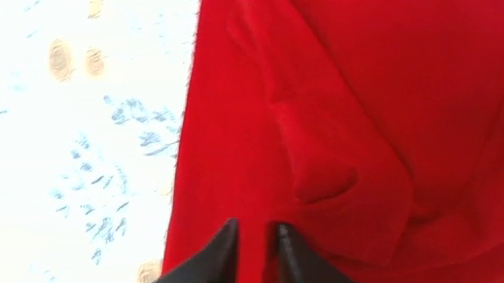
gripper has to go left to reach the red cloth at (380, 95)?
no
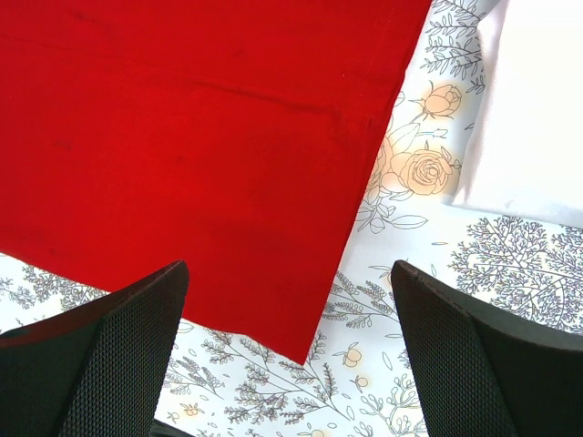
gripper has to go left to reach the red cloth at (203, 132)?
yes
